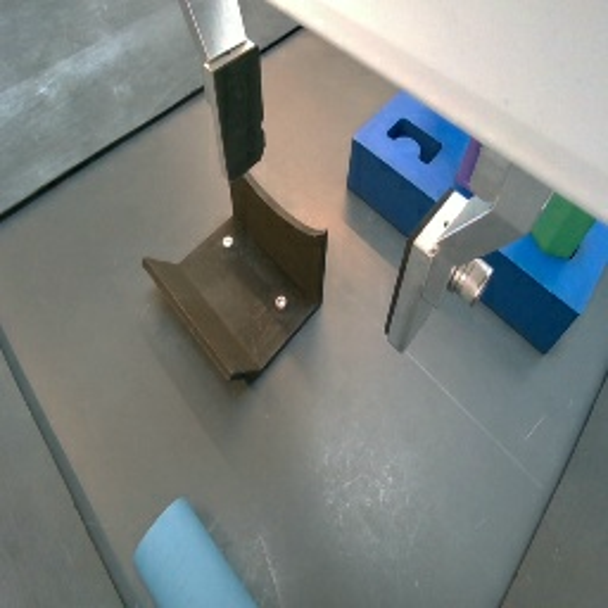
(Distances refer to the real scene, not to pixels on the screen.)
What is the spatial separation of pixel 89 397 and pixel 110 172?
21.1 cm

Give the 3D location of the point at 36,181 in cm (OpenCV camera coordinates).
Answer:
(-28.1, -9.9, 39.6)

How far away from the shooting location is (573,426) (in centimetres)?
29.5

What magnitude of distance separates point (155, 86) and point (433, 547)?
46.8 centimetres

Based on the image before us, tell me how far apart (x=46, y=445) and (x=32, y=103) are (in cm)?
28.6

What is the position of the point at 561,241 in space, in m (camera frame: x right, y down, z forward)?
(0.214, -0.038, 0.296)

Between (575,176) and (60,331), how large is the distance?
0.375 meters

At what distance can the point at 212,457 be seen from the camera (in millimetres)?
284

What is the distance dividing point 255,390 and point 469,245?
0.757 ft

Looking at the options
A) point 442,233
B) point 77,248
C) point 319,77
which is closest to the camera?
point 442,233

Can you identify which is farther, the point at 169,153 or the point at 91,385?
the point at 169,153

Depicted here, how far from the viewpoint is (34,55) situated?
0.394m

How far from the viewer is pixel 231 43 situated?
13.5 cm

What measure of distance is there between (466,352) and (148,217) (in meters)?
0.329

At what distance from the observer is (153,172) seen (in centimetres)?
42.0

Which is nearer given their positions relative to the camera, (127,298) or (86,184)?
(127,298)

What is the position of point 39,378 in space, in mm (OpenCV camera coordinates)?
(-219, 48, 311)

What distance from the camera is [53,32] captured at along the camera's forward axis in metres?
0.402

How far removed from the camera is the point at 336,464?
0.282 m

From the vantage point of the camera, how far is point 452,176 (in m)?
0.346

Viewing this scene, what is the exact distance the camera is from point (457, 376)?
1.030 feet

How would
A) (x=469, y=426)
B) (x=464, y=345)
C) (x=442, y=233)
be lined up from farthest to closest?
(x=464, y=345)
(x=469, y=426)
(x=442, y=233)

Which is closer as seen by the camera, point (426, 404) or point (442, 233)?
point (442, 233)
